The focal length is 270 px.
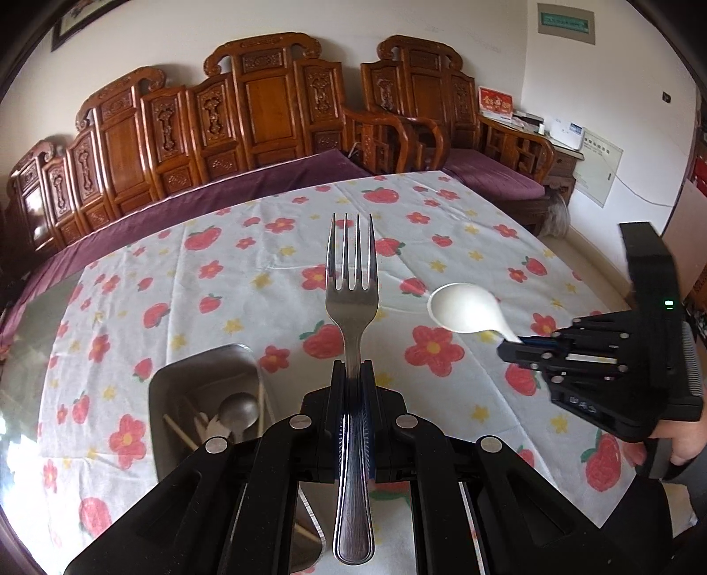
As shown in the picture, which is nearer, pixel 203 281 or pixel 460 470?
pixel 460 470

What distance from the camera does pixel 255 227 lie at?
0.480 metres

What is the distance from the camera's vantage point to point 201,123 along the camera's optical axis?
84.1 cm

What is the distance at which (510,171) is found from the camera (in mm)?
1015

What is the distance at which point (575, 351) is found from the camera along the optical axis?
0.157m

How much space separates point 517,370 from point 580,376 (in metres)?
0.158

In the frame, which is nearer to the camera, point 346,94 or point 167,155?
point 167,155

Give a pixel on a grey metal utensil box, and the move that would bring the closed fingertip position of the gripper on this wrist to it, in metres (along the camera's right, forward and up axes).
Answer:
[164, 389], offset (-0.193, 0.089, -0.055)

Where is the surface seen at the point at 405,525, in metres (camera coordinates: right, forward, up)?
(0.045, 0.171, -0.193)

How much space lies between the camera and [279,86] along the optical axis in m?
0.874

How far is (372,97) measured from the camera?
1.026 meters

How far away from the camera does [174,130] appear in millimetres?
804

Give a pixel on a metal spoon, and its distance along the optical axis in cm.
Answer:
[239, 410], 24.4 cm

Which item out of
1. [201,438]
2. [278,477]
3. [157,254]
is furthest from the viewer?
[157,254]

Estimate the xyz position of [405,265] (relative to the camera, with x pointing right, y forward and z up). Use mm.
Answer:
(78, 398, 53)

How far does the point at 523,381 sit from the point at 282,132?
3.997 ft

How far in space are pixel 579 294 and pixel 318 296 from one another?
0.444 meters

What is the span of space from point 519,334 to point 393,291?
18.2 cm

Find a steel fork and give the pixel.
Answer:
(351, 293)

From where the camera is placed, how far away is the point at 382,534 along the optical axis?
16.7 cm
